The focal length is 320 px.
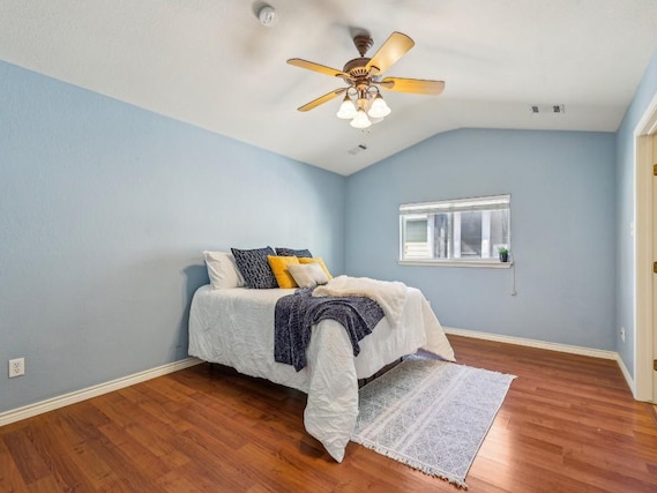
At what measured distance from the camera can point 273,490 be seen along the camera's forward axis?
1.50m

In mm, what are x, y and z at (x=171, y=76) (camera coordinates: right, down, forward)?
(-1237, -1340, 2569)

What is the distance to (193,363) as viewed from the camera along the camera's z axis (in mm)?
3208

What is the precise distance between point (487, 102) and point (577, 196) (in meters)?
1.45

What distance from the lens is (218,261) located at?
3.17m

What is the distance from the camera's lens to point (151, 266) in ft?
9.62

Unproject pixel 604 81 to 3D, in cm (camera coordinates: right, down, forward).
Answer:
(207, -124, 235)

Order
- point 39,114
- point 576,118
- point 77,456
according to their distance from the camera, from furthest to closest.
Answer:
point 576,118 → point 39,114 → point 77,456

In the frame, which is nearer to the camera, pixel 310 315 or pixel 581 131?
pixel 310 315

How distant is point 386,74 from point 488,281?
2706 mm

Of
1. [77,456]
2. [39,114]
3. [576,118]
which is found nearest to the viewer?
[77,456]

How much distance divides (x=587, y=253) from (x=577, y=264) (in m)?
0.15

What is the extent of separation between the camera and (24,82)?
2.26 m

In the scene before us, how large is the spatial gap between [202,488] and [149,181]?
244cm

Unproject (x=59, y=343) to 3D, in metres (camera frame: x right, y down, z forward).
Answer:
(-1.95, 0.70, 2.38)

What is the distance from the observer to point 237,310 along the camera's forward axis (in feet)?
8.83

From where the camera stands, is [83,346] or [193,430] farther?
[83,346]

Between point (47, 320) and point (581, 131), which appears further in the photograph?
point (581, 131)

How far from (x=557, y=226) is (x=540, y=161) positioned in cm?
78

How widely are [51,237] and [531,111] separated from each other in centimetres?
432

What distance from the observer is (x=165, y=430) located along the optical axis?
2039mm

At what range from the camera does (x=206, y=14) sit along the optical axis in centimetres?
205

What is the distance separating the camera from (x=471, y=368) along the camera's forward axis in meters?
2.92
